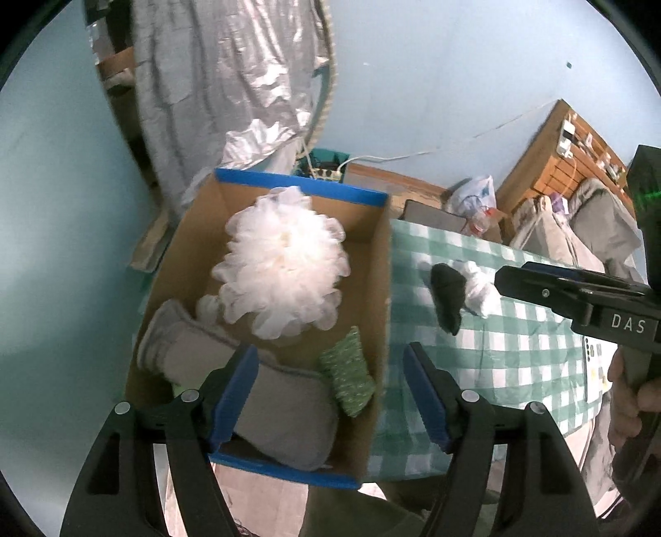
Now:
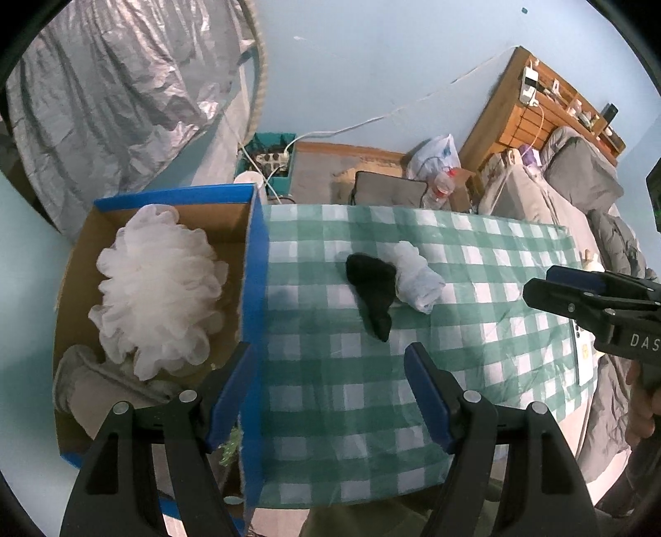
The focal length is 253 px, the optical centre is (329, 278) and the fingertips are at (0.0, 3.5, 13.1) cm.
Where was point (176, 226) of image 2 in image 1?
[317, 212]
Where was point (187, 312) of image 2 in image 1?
[323, 285]
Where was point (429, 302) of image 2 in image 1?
[490, 308]
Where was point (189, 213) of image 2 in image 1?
[317, 205]
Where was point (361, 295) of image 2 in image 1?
[439, 297]
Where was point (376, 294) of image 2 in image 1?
[453, 298]
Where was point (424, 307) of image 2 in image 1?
[483, 313]
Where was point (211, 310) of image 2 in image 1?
[334, 288]
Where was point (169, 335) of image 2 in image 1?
[307, 300]
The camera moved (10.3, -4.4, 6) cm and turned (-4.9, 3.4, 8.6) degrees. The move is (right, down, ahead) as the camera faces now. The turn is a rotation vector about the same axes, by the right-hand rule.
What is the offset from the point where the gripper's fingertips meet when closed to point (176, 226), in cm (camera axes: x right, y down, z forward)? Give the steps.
Same point in image 1: (317, 212)
Lens distortion: too large to triangulate
Estimated depth: about 21.3 cm
Right of the camera: about -15.0 cm
Down from the camera: about -5.1 cm
From the fingertips = (right, down, depth) - fingertips = (-15.0, -5.1, 21.3) - (0.0, 3.5, 13.1) = (-15.0, -8.6, 8.2) cm
Between the fingers? no
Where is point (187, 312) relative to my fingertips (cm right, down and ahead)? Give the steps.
Same point in image 1: (323, 285)
Lens distortion: too large to triangulate
Estimated depth: about 19.6 cm
Right of the camera: about -12.4 cm
Down from the camera: about 3.0 cm
From the fingertips = (right, down, depth) - fingertips = (-12.4, 3.0, 19.6) - (0.0, 3.5, 13.1) = (-12.4, -0.5, 6.5) cm
Between the fingers? no
